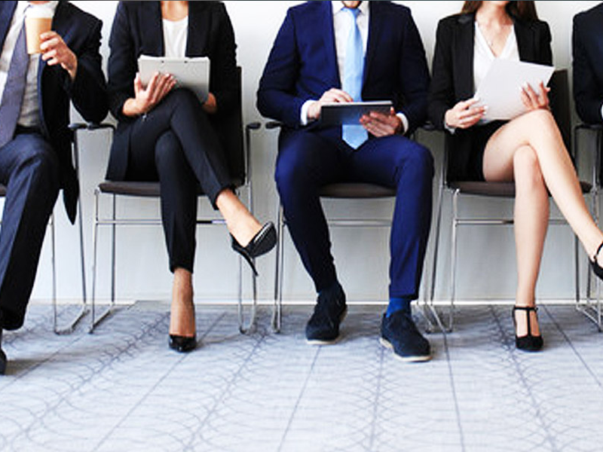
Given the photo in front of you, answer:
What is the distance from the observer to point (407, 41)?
3.29m

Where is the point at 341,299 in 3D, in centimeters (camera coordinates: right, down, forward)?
(13, 24, 300)

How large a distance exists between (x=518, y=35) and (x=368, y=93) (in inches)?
22.5

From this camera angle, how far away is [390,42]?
3.26m

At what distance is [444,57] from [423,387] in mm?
1329

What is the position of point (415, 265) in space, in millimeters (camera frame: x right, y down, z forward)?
(349, 121, 2811)

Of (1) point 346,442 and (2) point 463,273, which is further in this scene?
(2) point 463,273

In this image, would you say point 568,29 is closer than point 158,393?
No

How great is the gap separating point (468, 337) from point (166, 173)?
3.62 feet

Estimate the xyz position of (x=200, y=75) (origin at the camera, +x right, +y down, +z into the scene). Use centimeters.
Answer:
(-33, -48, 297)

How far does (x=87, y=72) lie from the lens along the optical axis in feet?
9.97

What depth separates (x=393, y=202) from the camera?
3.64 meters

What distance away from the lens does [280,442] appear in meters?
2.00

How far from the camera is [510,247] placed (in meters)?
3.65

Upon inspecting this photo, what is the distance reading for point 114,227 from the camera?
12.0 ft

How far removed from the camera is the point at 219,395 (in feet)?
7.79

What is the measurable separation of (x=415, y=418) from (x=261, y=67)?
6.16 feet

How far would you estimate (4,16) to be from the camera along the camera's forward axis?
123 inches

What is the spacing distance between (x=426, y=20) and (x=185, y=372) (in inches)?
69.5

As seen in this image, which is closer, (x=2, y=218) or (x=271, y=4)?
(x=2, y=218)

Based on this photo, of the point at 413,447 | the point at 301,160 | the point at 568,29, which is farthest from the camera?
the point at 568,29

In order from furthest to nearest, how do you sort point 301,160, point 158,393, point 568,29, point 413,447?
point 568,29 → point 301,160 → point 158,393 → point 413,447

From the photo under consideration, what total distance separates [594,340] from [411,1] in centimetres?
149
